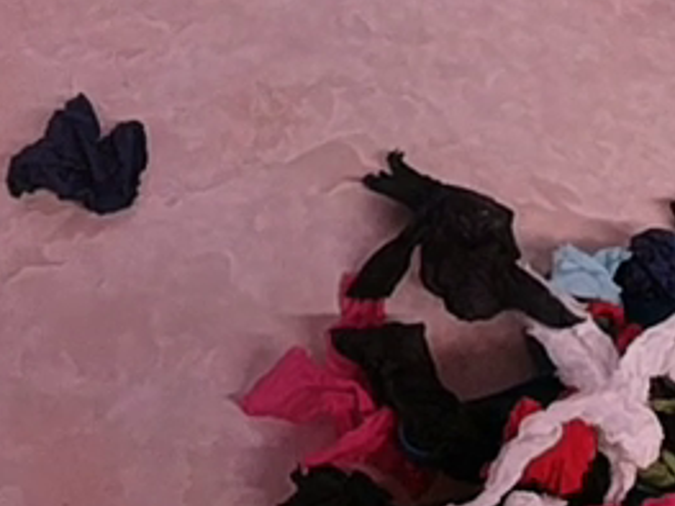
Query: Determine whether the point at (314, 209) is positioned at a distance of less than 10 in from the camera.
1. Yes 2. No
Result: 2.
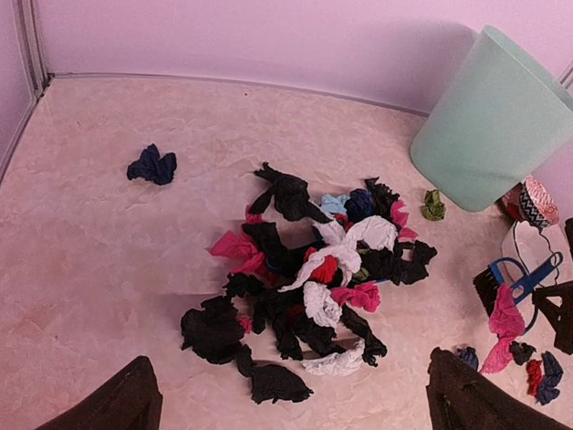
Query: Determine whether the point at (556, 260) is positioned at a distance of less than 6 in from the camera.
1. No 2. Yes
Result: 1.
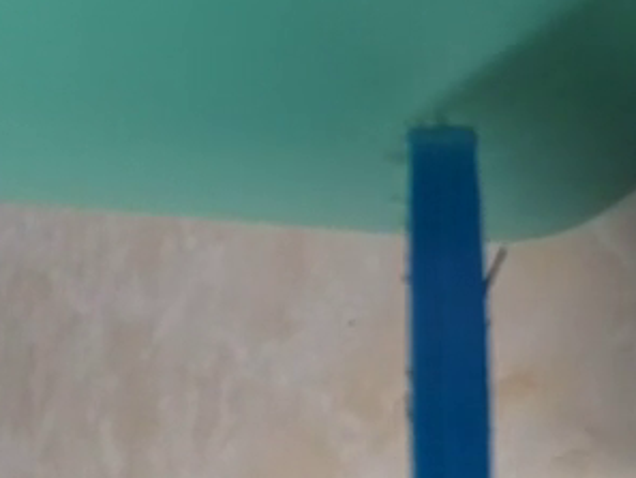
Query: Determine whether the point at (172, 464) is positioned at a distance of less than 7 in from the camera.
1. Yes 2. No
Result: 2.
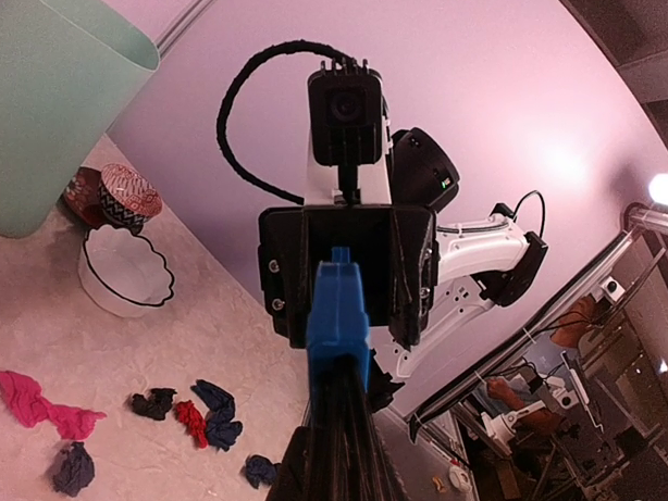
Query: Determine whether the point at (614, 279) is positioned at a distance of less than 10 in from the camera.
1. No 2. Yes
Result: 1.
